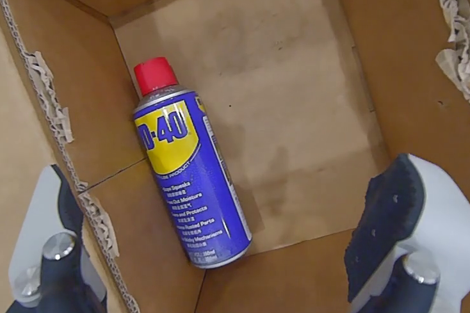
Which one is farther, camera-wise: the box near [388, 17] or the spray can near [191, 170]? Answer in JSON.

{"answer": "spray can"}

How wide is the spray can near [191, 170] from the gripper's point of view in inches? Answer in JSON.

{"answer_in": 2.4}

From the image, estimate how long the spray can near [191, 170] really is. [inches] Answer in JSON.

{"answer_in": 7.6}

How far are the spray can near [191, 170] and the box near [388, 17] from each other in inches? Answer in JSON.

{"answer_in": 7.5}

